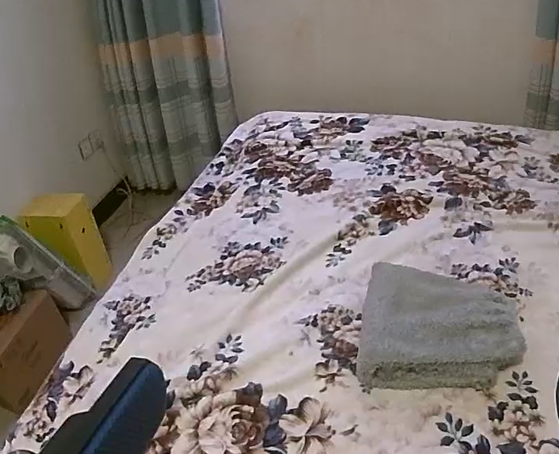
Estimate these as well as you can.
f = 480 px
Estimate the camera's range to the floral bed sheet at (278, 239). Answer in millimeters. Approximately 1193 millimeters.
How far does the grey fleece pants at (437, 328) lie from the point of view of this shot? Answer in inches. Depth: 31.8 inches.
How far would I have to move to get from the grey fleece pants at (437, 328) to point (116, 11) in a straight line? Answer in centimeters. My estimate is 190.6 centimeters.
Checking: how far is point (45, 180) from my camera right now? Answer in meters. It's about 1.918 meters away.
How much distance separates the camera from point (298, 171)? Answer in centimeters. Around 144.8 centimeters.
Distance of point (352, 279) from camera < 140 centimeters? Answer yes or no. yes
